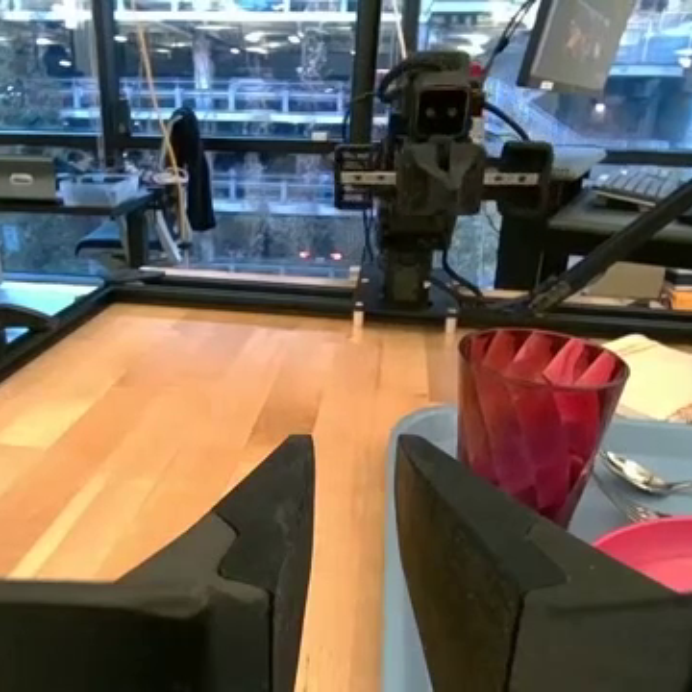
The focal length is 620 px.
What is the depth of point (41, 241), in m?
3.514
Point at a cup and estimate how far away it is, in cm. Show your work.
Position in the image: (533, 452)
Endpoints: (460, 388), (598, 443)
Size in the image = √((598 − 460)² + (443 − 388)²) = 149 px
Actual size ≈ 7.5 cm
Distance = focal length × actual size / size in the image = 620 × 7.5 / 149 = 31.2 cm
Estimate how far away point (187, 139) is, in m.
2.932
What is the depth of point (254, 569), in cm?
6.1
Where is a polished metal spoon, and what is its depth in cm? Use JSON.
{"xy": [631, 471], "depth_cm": 43.0}
